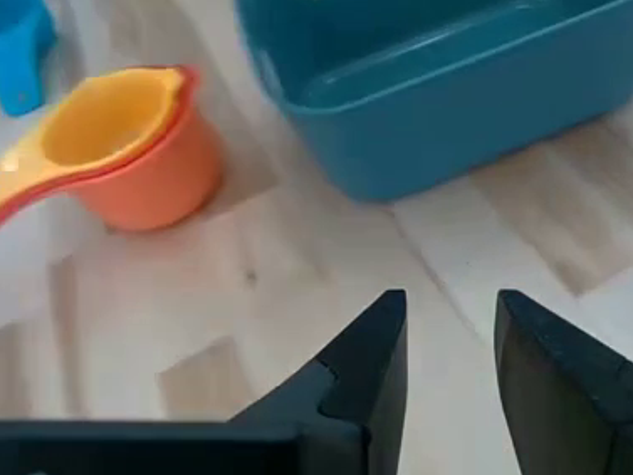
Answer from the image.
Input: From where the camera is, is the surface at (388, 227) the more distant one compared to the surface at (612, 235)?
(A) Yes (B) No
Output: (A)
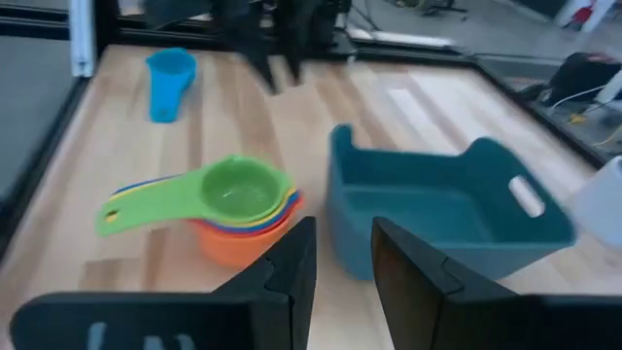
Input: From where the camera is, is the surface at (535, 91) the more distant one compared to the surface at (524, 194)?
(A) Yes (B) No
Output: (A)
